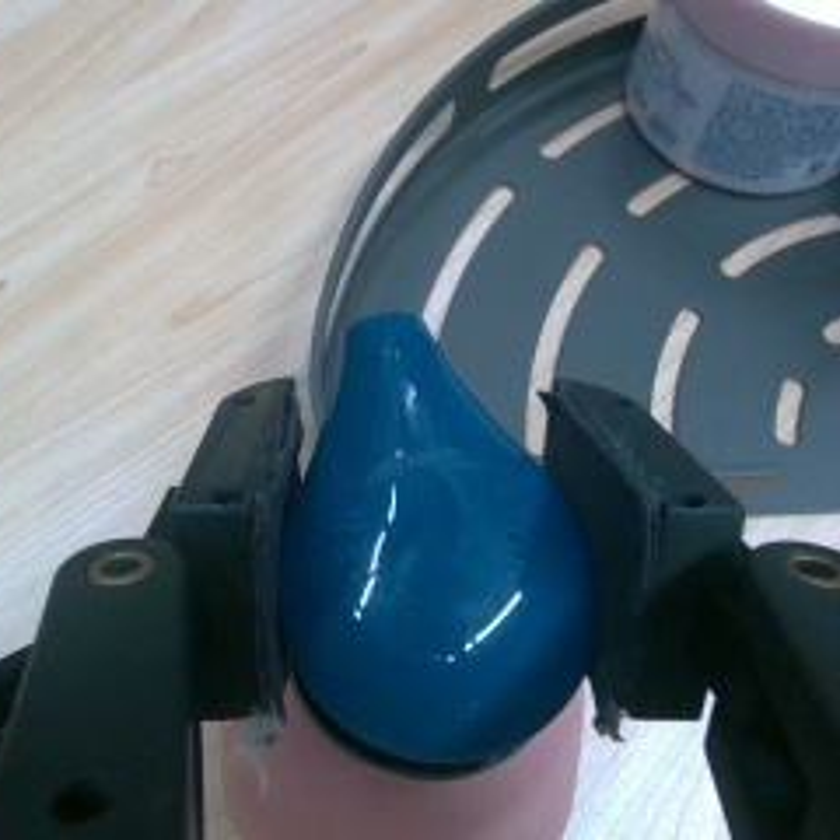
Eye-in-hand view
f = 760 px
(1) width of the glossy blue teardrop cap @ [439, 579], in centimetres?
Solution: The width across the glossy blue teardrop cap @ [439, 579] works out to 4 cm.
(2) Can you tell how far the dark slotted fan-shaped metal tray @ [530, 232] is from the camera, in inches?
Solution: The range from the camera to the dark slotted fan-shaped metal tray @ [530, 232] is 11 in.
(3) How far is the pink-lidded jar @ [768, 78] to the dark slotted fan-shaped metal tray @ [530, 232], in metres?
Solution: A straight line from the pink-lidded jar @ [768, 78] to the dark slotted fan-shaped metal tray @ [530, 232] would be 0.09 m long.
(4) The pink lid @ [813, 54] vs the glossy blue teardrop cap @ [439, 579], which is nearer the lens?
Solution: In this photo, of the pink lid @ [813, 54] and the glossy blue teardrop cap @ [439, 579], the one closer to the camera is the glossy blue teardrop cap.
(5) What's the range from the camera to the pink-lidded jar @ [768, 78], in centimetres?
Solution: The pink-lidded jar @ [768, 78] sits 24 cm from the camera.
